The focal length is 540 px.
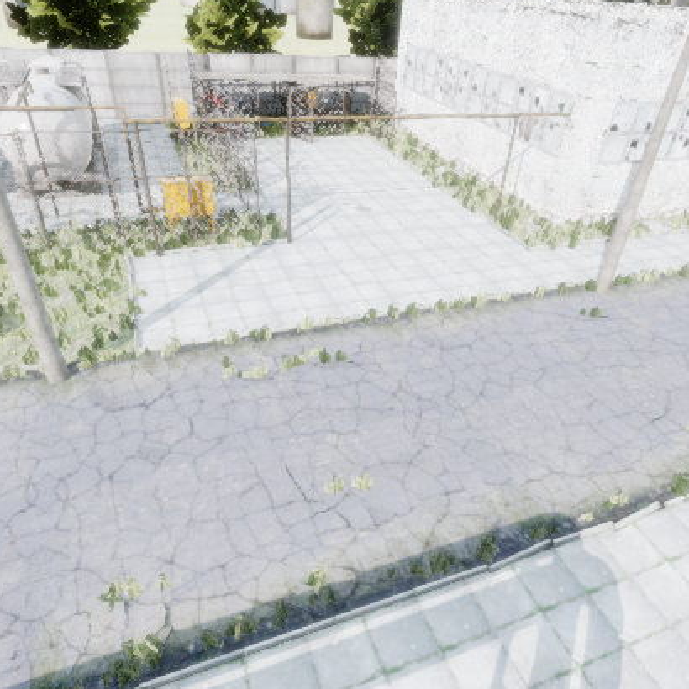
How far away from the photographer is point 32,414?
12781 mm

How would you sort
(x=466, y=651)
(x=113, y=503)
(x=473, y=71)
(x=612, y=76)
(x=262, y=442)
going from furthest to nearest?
1. (x=473, y=71)
2. (x=612, y=76)
3. (x=262, y=442)
4. (x=113, y=503)
5. (x=466, y=651)

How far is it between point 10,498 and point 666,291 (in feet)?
68.6

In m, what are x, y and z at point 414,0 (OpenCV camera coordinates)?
(4.23, -20.37, 32.80)

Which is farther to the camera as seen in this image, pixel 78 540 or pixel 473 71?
pixel 473 71

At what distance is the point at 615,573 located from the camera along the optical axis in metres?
9.71

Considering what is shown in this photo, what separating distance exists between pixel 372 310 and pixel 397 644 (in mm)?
10078

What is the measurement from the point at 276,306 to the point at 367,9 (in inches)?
1237

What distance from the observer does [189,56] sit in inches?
1375

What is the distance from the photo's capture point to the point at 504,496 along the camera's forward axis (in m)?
11.2

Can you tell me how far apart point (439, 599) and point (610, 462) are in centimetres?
562

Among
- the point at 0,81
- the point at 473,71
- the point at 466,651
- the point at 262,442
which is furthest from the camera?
the point at 473,71

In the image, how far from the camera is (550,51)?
75.1ft

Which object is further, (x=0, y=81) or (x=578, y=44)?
(x=0, y=81)

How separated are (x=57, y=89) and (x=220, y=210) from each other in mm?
8275

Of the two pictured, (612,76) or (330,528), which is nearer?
(330,528)

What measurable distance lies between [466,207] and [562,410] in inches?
568

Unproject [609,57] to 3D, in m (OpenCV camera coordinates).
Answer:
(10.02, -10.75, 20.31)

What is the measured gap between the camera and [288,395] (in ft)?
44.8

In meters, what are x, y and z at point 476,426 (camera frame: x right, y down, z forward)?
(3.26, 2.02, 12.97)

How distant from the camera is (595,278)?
20.0 meters

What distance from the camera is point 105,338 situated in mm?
15284

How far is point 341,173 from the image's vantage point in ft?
94.5
